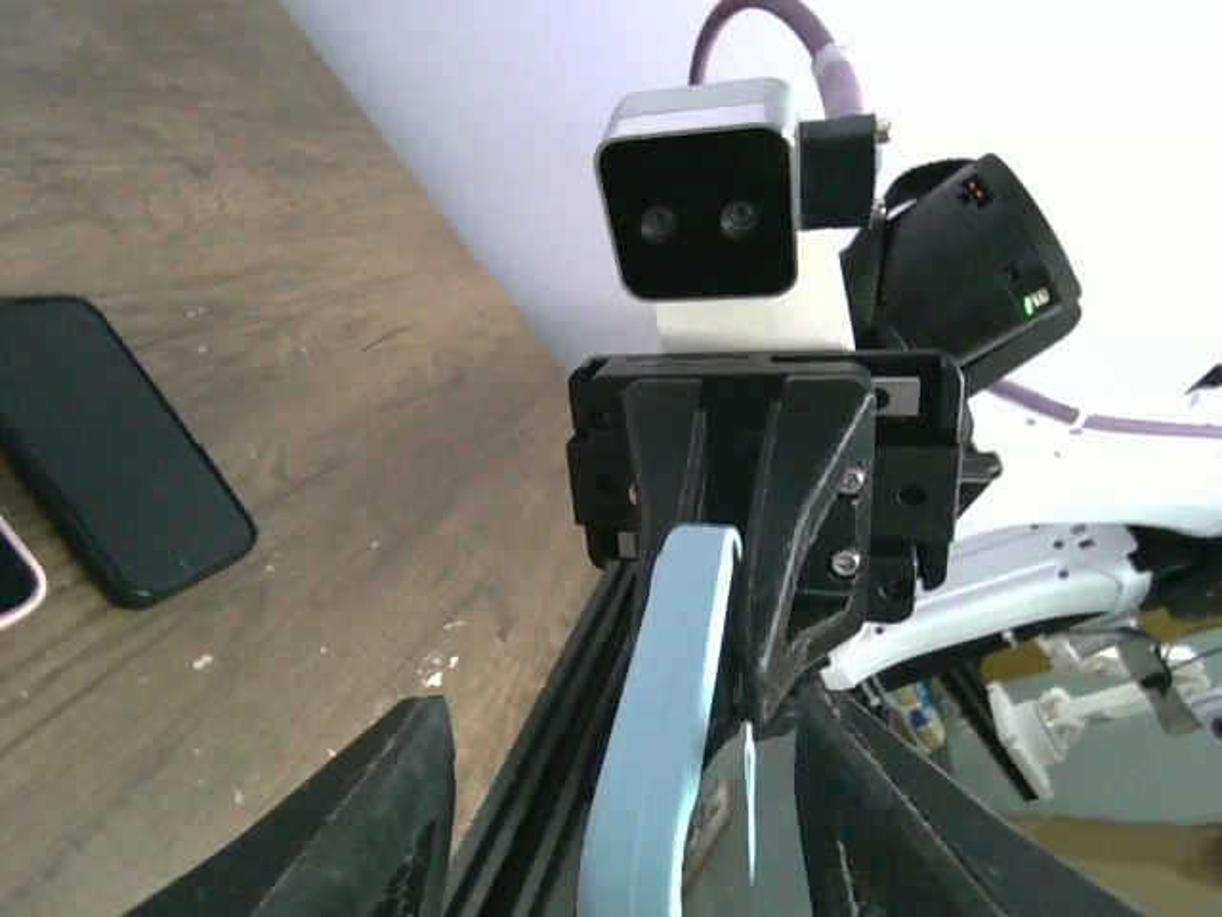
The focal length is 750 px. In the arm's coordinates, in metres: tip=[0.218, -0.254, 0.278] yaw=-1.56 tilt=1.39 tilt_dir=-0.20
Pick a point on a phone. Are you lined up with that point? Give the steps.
Phone: at (96, 440)
Spot straight below the gripper: (623, 737)
Error right in the picture: about -0.068 m
Error up in the picture: about 0.210 m
Picture right, in the arm's axes = (cos(yaw), sin(yaw)) = (cos(-1.56), sin(-1.56)) = (0.011, -1.000)
Picture up, in the arm's axes = (-sin(yaw), cos(yaw)) = (1.000, 0.011)
Move = error right * picture right + error up * picture up = -0.068 * (0.011, -1.000) + 0.210 * (1.000, 0.011) = (0.209, 0.070) m
Target = tip + move = (0.218, -0.254) + (0.209, 0.070) = (0.427, -0.184) m
Distance to move = sqrt(0.209^2 + 0.070^2) = 0.220 m
Lined up (within 0.02 m)? 0.220 >= 0.02, so no
